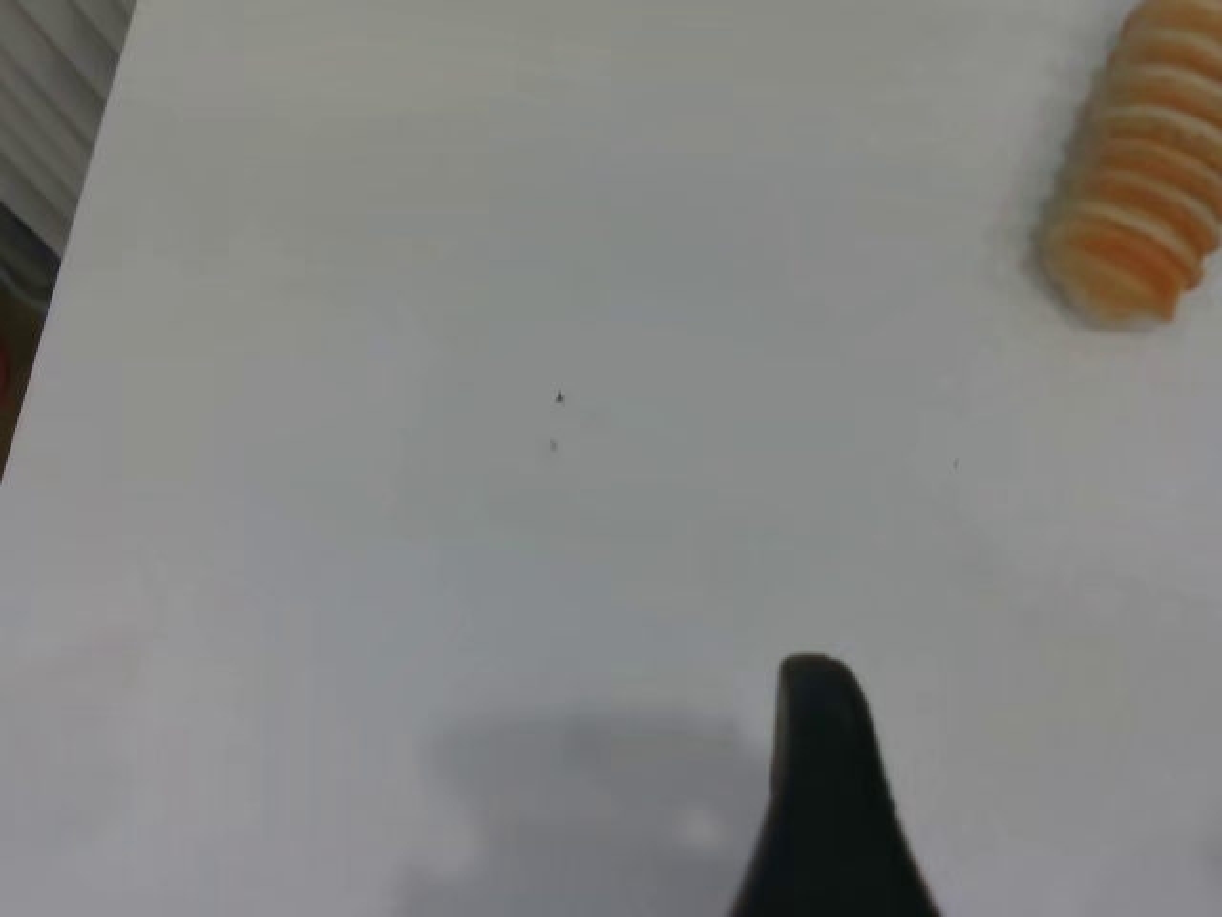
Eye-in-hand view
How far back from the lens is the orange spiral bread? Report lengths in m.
0.427 metres.

